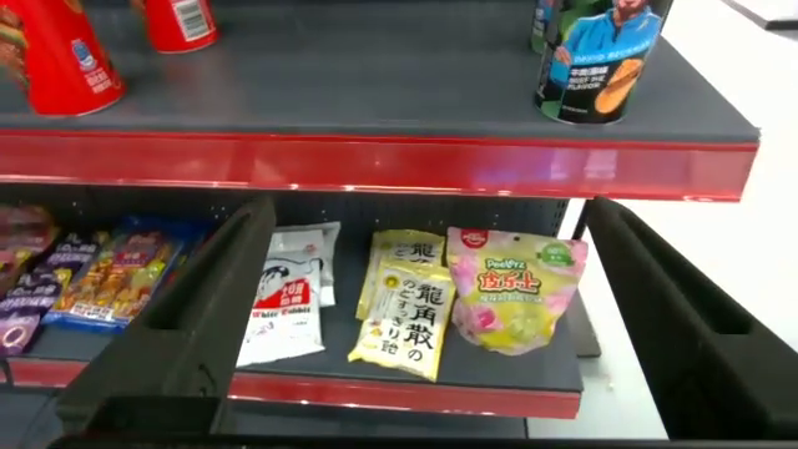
Prompt: If the picture were rotated 270 degrees clockwise, would the yellow-and-white packet located at (409, 317) appear below or above the white packet located at (286, 306)?
Response: above

Prompt: From the camera's view, which side of the white packet located at (286, 306) should I push, right or left, to slide it toward the yellow-and-white packet located at (409, 317)?
Response: left

